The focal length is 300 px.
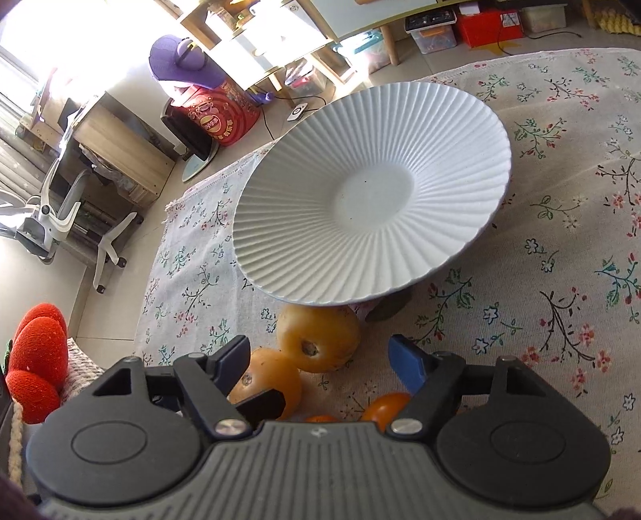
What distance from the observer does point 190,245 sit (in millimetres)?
353

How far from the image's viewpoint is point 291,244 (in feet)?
0.708

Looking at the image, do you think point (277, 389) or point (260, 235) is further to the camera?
point (260, 235)

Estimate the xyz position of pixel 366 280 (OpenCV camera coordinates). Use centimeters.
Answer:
(2.6, 0.5, 15.7)

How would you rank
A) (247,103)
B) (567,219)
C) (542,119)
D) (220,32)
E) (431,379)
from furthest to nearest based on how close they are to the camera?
(247,103)
(220,32)
(542,119)
(567,219)
(431,379)

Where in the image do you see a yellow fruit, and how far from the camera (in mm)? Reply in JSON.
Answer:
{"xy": [318, 338], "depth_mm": 162}

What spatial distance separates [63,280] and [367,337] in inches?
94.06

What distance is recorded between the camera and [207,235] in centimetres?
34.1

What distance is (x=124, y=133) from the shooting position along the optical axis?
1359 millimetres

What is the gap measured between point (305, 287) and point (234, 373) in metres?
0.074

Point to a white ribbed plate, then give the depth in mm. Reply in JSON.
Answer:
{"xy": [372, 196], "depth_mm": 222}

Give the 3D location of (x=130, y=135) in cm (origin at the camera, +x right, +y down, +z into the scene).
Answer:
(-112.4, -81.7, 139.6)

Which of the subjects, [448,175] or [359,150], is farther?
[359,150]

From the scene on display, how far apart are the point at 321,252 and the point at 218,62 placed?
3.425 feet

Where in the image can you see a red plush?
(34,367)

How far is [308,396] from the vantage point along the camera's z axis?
0.616 ft

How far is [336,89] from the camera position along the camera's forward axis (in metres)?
0.977

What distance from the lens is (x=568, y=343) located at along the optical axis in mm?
110

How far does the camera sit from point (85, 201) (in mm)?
1570

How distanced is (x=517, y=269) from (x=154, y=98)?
5.771 ft
